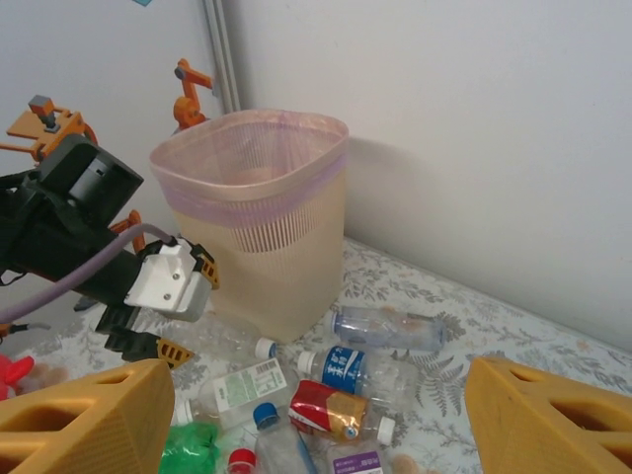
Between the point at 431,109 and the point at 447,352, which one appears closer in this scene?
the point at 447,352

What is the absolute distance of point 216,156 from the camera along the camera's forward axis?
0.665 meters

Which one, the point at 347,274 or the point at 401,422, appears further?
the point at 347,274

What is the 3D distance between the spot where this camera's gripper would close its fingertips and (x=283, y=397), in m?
0.460

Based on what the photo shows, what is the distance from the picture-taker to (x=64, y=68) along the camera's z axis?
633 mm

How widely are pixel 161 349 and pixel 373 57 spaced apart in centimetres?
56.6

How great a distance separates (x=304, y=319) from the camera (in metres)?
0.630

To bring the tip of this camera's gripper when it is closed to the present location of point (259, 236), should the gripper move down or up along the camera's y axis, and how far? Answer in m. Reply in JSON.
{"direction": "up", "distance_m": 0.034}

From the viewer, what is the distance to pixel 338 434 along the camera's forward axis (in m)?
0.463

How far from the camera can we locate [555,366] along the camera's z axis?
1.818ft

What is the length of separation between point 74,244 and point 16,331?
21.11 inches

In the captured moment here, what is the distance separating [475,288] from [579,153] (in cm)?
31.4

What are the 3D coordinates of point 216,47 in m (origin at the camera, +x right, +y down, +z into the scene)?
(-0.211, -0.395, 0.812)

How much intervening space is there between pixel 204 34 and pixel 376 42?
375mm

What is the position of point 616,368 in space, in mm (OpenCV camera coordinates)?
(425, 188, 547)

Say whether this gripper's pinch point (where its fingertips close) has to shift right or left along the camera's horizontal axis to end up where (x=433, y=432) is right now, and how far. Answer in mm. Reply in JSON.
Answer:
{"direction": "right", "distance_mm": 148}

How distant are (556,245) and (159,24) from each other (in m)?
0.798

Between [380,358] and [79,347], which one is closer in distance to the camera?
[380,358]

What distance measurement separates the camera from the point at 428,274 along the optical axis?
2.425ft

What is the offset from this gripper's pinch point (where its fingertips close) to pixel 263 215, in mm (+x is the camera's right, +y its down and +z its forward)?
(-68, -60, 393)

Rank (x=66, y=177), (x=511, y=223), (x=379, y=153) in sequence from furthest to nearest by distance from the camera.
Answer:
(x=379, y=153) > (x=511, y=223) > (x=66, y=177)

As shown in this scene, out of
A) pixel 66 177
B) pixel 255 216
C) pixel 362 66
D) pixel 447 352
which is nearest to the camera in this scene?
pixel 66 177

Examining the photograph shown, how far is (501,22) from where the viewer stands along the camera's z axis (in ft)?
1.711

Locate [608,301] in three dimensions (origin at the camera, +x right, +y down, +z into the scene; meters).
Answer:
(0.453, 0.102, 0.598)

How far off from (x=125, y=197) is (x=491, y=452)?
35.9 cm

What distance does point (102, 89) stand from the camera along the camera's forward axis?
2.253 feet

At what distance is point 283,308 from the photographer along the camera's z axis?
1.962 ft
